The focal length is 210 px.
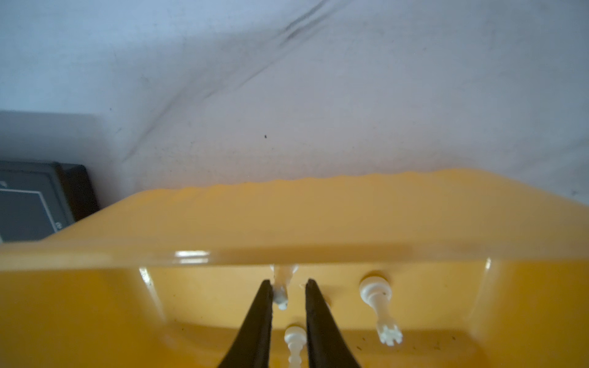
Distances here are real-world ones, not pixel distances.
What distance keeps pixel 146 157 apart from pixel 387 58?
12.6cm

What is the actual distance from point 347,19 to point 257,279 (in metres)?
0.14

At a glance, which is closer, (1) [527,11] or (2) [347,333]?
(1) [527,11]

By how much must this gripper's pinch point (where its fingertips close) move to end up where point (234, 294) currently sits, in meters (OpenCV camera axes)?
(-0.036, 0.028, 0.049)

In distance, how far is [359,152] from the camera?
0.334 feet

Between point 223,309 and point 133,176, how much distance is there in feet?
0.34

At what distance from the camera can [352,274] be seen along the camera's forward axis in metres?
0.13

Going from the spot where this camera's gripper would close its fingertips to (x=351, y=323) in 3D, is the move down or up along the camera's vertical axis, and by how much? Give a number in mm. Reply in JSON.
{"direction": "down", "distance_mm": 47}

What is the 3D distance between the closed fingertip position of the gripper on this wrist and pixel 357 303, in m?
0.07

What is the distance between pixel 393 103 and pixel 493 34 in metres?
0.04

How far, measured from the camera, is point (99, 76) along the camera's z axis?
0.10 metres

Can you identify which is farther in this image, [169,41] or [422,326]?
[422,326]

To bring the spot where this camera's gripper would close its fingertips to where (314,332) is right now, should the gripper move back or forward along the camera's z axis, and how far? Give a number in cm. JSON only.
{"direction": "back", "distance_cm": 2.9}

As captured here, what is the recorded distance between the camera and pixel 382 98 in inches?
3.63

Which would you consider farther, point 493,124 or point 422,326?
point 422,326

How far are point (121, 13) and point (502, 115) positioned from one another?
0.17 meters

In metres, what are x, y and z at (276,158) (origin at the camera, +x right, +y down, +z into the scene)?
(-0.006, -0.008, 0.106)

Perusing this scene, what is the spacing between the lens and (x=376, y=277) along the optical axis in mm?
124

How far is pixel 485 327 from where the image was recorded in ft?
0.43

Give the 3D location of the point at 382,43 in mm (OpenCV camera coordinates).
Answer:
(40, -51, 85)

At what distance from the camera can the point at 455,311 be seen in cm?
13.2

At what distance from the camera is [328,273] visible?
0.427 feet

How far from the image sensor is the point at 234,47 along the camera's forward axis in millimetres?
89

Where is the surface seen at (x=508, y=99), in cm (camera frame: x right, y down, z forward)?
(9.5, -3.0, 8.9)

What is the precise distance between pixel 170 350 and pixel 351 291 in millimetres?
145
